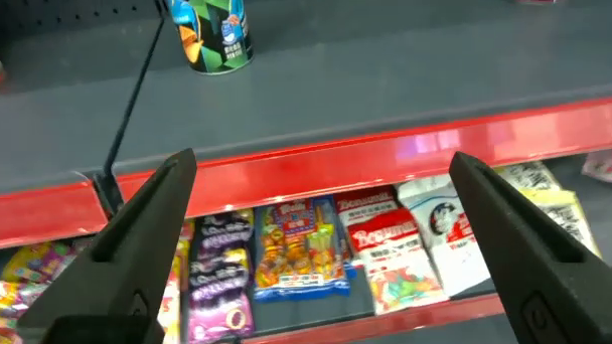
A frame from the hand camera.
### Give me the depth of the surface at (x=106, y=5). (Unit: centimeters) Just the number.
41.7

### Which of the surface at (x=335, y=71) or the surface at (x=408, y=265) is the shorter distance from the camera?
surface at (x=335, y=71)

### Quick one: the surface at (x=73, y=77) or the surface at (x=460, y=218), which is farther out from the camera?
surface at (x=460, y=218)

### Give me the range from the camera to the surface at (x=491, y=138). (Unit: centimeters) Just the number.
24.4

### Depth reading at the surface at (x=312, y=22) (centimeters)? Just the number.
36.7

### Estimate, in the real 3D scene, the distance from the surface at (x=73, y=77) to the surface at (x=106, y=5). (Unit: centimeters) Just the number.
14.8

### Distance, the surface at (x=460, y=218) to the surface at (x=408, y=265) (centimeters)? Just the number.
13.4

